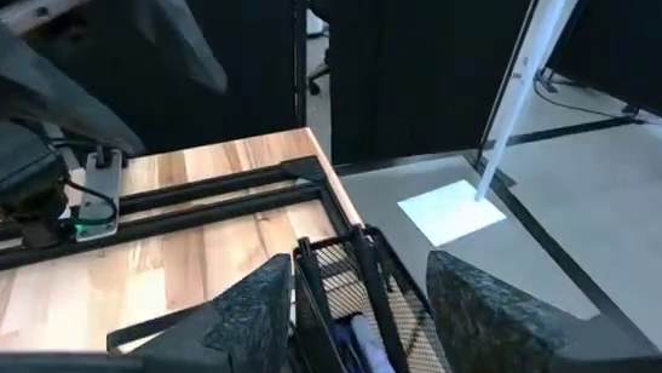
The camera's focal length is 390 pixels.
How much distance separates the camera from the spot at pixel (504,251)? 1.43m
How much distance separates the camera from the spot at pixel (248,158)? 0.66m
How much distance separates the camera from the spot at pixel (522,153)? 1.89m
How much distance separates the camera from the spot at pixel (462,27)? 1.41m
